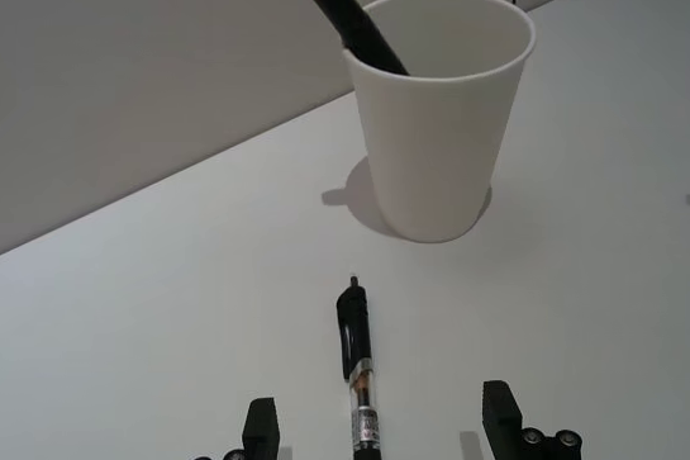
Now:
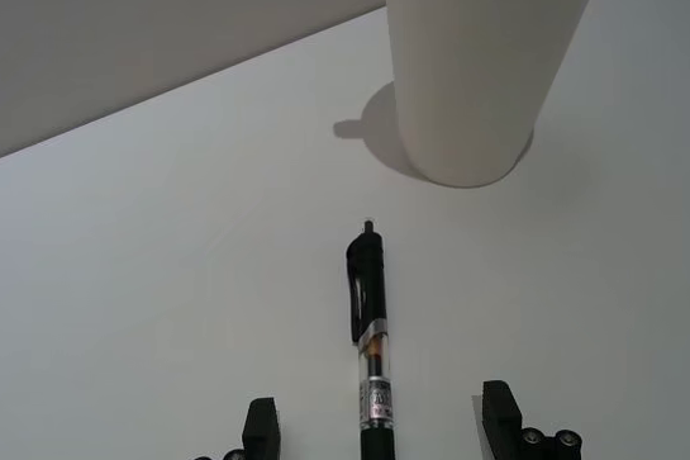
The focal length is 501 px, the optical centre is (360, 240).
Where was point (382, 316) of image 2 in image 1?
[368, 356]
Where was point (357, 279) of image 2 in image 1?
[346, 326]
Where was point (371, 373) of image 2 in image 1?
[360, 403]
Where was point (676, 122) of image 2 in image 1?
[613, 175]
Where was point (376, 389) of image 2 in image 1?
[365, 417]
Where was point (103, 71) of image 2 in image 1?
[121, 159]
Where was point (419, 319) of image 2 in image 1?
[401, 357]
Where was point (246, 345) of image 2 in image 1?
[255, 387]
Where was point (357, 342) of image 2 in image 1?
[348, 379]
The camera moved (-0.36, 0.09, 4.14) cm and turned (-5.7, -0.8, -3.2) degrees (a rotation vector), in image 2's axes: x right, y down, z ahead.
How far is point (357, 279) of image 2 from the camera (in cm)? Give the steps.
Same point in image 1: (346, 326)
Lens distortion: small
Corrected for the turn = (346, 326) rotated by (5.7, 0.8, 3.2) degrees = (350, 275)
Disparity in x = 350 - 357 = -7 px, too small to triangulate
Depth by eye: about 20.8 cm
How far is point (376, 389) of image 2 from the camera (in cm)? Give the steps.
Same point in image 1: (365, 417)
Lens distortion: small
Corrected for the turn = (365, 417) rotated by (5.7, 0.8, 3.2) degrees = (364, 363)
Disparity in y = 363 - 389 = -26 px
Pixels from centre = 363 - 240 = 123 px
Depth = (focal length * move down - pixels from centre * move ahead) / disparity = (501 * 0.09 - 123 * 4.14) / (-26) = (45.09 - 509.22) / (-26) = -464.13 / (-26) = 17.9 cm
